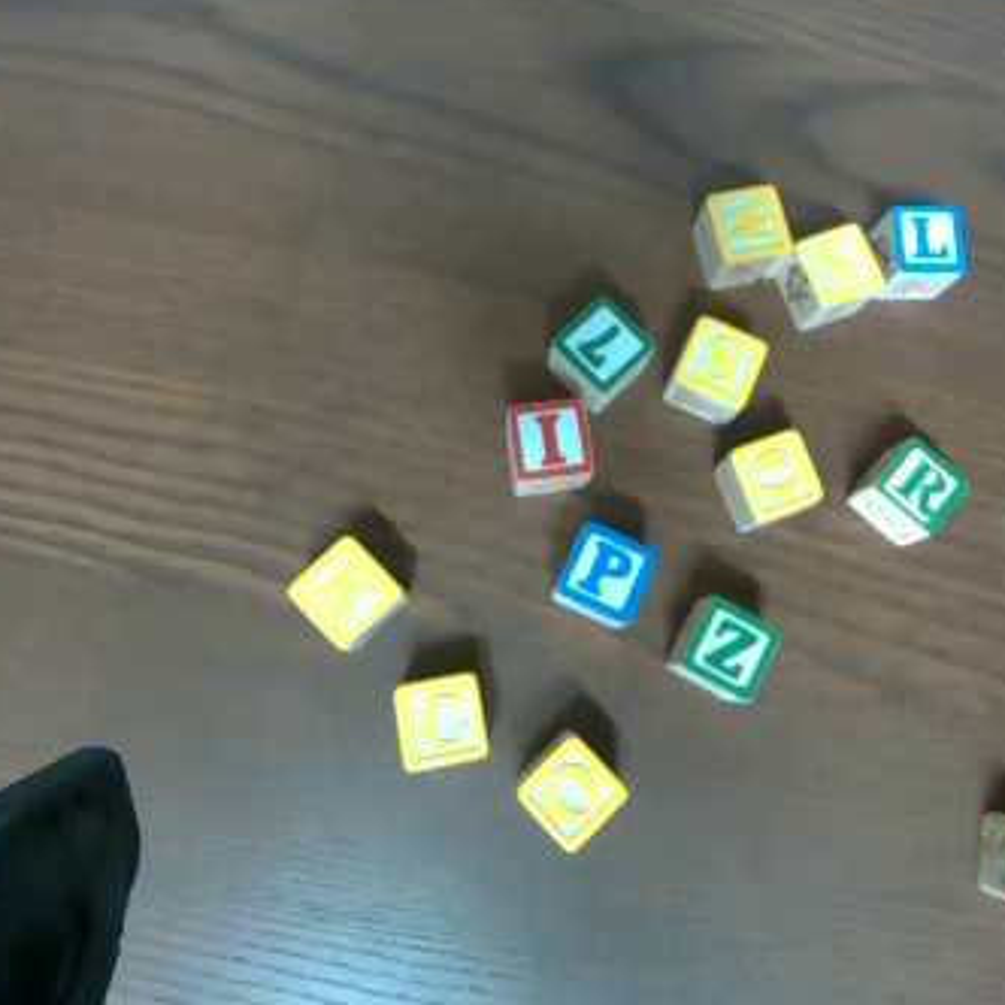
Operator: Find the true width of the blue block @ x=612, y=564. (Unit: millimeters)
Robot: Around 31 mm across.
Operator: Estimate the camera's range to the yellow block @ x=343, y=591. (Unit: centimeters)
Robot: About 35.2 cm.
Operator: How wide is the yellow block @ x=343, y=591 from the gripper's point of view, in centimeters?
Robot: It measures about 3.2 cm.
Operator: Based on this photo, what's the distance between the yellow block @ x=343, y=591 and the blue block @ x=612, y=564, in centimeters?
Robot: Approximately 9.8 cm.
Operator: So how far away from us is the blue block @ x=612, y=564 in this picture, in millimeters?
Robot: Approximately 366 mm.
